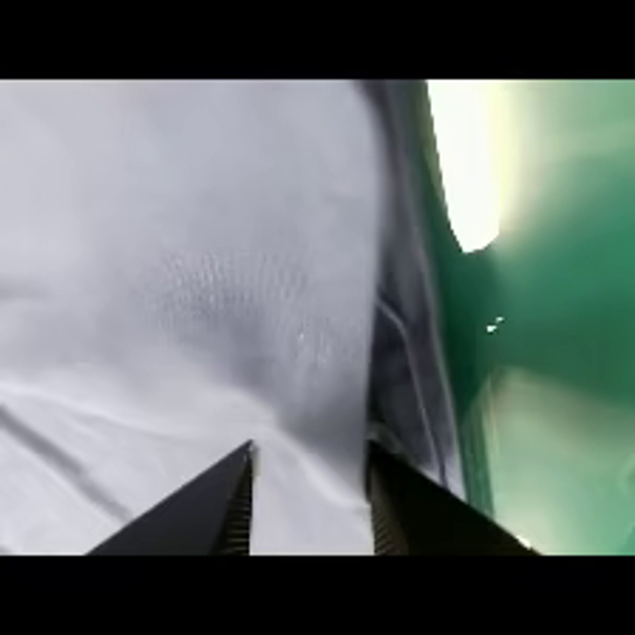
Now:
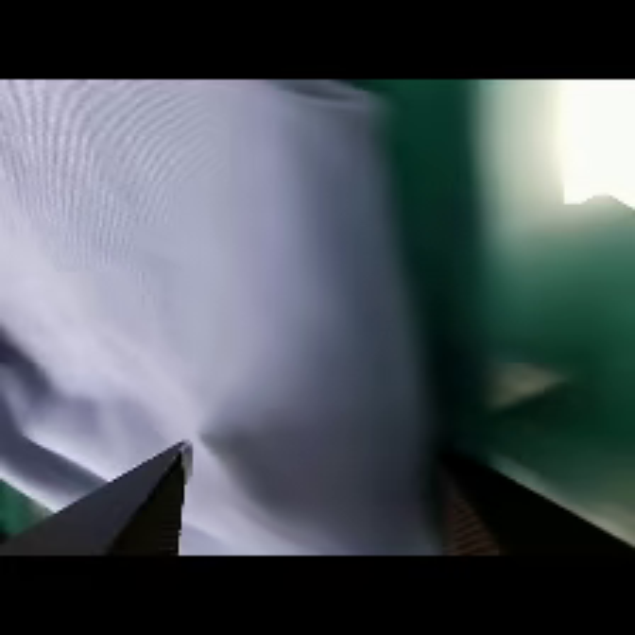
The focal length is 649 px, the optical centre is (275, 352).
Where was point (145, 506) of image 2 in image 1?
on the gripper
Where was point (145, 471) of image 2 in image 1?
on the gripper
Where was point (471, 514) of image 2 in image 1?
on the gripper
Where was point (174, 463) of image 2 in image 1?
on the gripper
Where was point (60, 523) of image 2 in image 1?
on the gripper
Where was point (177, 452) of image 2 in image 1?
on the gripper
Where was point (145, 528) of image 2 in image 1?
on the gripper
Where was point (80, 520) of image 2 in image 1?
on the gripper
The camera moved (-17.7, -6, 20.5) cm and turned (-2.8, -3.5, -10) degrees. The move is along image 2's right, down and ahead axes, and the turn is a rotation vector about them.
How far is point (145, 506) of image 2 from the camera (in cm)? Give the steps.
Same point in image 1: it moves with the camera, so can't triangulate
Depth by eye: about 15.8 cm
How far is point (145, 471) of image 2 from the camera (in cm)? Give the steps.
Same point in image 1: it moves with the camera, so can't triangulate
Depth by eye: about 17.3 cm
